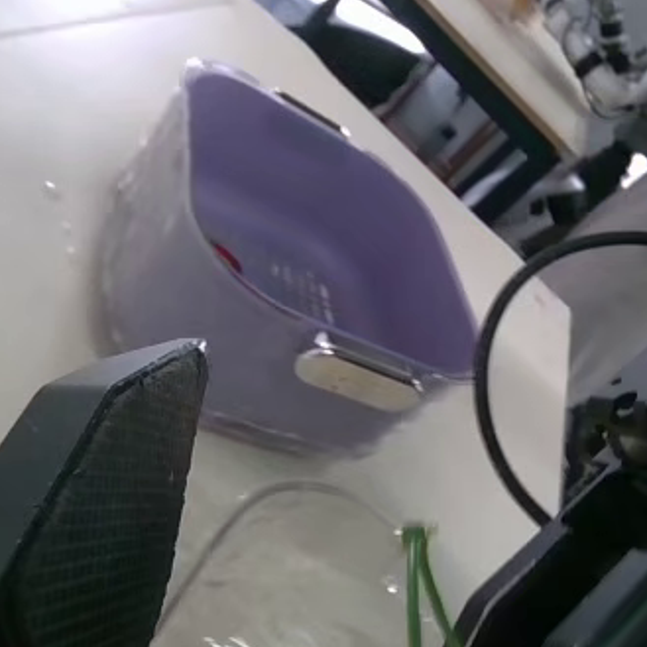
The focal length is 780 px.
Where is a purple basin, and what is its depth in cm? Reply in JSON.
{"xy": [176, 297], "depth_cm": 26.2}
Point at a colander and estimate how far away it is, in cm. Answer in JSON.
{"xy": [264, 256], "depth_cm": 39.2}
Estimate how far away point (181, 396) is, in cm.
8.9
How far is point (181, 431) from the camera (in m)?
0.09
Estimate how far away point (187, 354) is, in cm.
9.2
